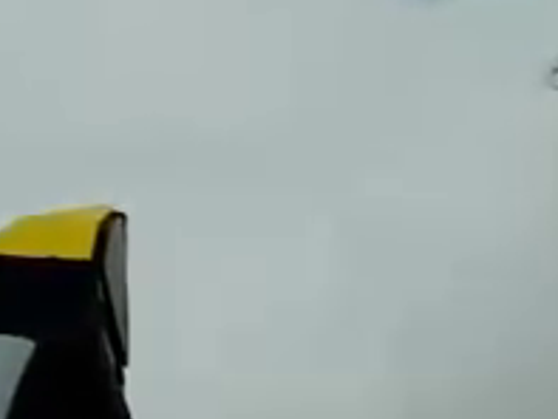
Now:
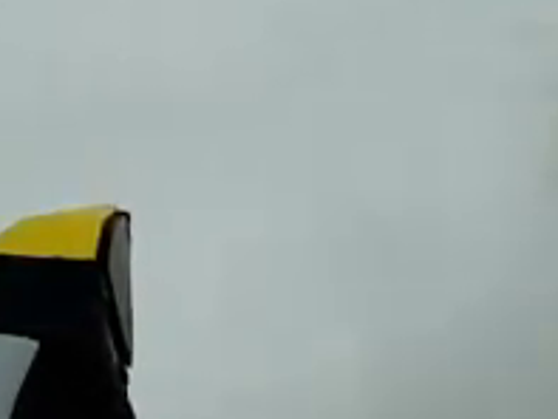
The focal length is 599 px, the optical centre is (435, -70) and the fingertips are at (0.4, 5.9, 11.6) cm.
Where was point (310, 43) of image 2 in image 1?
[328, 78]
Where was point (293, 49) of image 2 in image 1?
[311, 83]
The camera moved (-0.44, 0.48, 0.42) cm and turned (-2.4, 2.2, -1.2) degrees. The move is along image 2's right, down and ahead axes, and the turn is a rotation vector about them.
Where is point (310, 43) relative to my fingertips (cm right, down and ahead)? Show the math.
In image 1: (328, 78)
Lens distortion: small
Corrected for the turn = (328, 78) rotated by (2.4, -2.2, 1.2) degrees = (302, 50)
Parallax in x = 302 - 310 = -8 px, too small to triangulate
Depth by eye ≈ 27.3 cm
Right of the camera ≈ -5.9 cm
Down from the camera ≈ 5.3 cm
Offset = (right, down, depth) - fingertips = (-5.9, 5.3, 27.3) - (0.4, 5.9, 11.6) = (-6.3, -0.6, 15.7) cm
Would closing now pinch that exact spot? no
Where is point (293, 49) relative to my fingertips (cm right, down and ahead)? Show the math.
In image 1: (311, 83)
Lens distortion: small
Corrected for the turn = (311, 83) rotated by (2.4, -2.2, 1.2) degrees = (285, 55)
Parallax in x = 285 - 293 = -8 px, too small to triangulate
Depth by eye ≈ 27.1 cm
Right of the camera ≈ -6.6 cm
Down from the camera ≈ 5.6 cm
Offset = (right, down, depth) - fingertips = (-6.6, 5.6, 27.1) - (0.4, 5.9, 11.6) = (-7.0, -0.3, 15.5) cm
Would closing now pinch that exact spot? no
